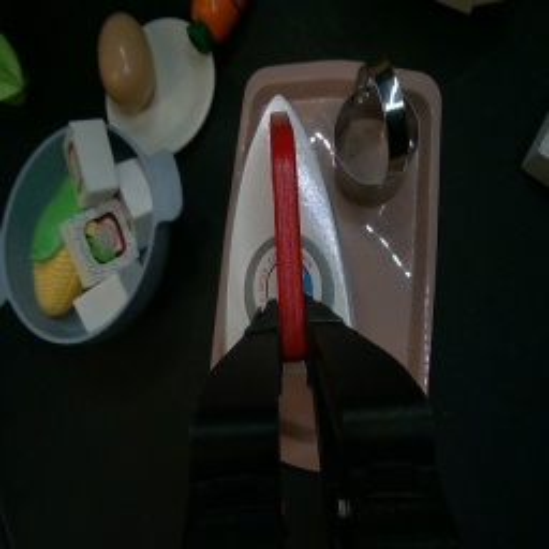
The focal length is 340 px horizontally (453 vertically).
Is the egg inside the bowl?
No, it's on a small plate.
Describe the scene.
A black gripper reaches over a pink tray holding a white, pointed object with a red handle and a shiny metal ring. To the left, a grey-blue bowl holds toy food, including a corn cob and white sushi-like blocks. Above it, a brown egg sits on a small white plate near an orange carrot-like toy.
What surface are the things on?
They are on a dark, nearly black surface.
I'd like to know which is nearer the camera: the pink tray at (419, 322) or pixel (318, 33). Use a full sentence.
Between pixel (318, 33) and the pink tray at (419, 322), the nearer to the camera turns out to be the pink tray at (419, 322).
